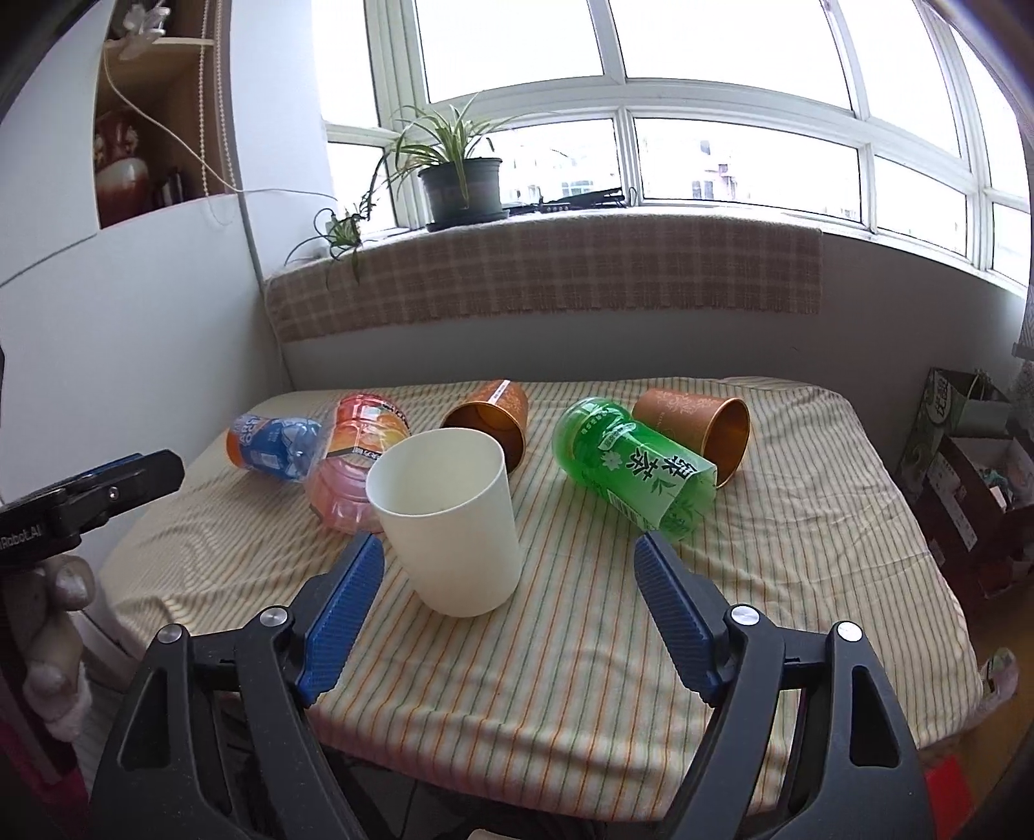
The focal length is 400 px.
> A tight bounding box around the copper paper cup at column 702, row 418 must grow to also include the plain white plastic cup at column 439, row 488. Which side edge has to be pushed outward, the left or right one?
Left
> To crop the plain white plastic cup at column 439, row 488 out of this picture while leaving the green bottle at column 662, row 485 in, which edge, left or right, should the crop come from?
Left
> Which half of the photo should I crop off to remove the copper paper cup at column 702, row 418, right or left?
Right
